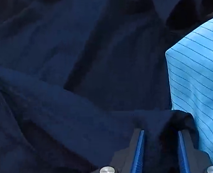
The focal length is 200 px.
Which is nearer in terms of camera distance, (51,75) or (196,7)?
(196,7)

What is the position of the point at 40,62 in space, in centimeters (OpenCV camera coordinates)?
(-9.7, -3.3, 27.0)

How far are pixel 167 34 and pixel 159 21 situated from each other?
0.022 metres

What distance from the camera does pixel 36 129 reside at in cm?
20.2

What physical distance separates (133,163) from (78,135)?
0.294 ft

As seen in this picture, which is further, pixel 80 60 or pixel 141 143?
pixel 80 60

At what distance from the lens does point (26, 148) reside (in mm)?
205

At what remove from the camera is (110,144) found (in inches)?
5.87

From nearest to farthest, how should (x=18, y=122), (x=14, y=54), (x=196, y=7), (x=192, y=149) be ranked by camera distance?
(x=192, y=149) < (x=196, y=7) < (x=18, y=122) < (x=14, y=54)

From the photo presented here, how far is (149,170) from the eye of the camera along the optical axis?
4.62 inches

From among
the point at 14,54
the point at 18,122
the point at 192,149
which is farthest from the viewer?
the point at 14,54

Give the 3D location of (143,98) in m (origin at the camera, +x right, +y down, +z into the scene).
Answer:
(0.037, 0.012, 0.190)

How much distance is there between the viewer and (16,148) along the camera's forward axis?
0.694 feet

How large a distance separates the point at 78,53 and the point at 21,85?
0.082 meters

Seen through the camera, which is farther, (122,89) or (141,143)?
(122,89)

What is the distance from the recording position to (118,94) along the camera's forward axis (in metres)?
0.204

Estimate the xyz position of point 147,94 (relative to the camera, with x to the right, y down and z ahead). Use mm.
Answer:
(40, 8, 190)

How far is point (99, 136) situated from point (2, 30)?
0.317 m

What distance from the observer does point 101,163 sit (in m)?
0.146

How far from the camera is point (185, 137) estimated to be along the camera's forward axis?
0.325 ft

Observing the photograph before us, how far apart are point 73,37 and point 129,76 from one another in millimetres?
105

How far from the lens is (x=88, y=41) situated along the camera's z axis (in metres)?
0.243

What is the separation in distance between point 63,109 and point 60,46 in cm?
11.5
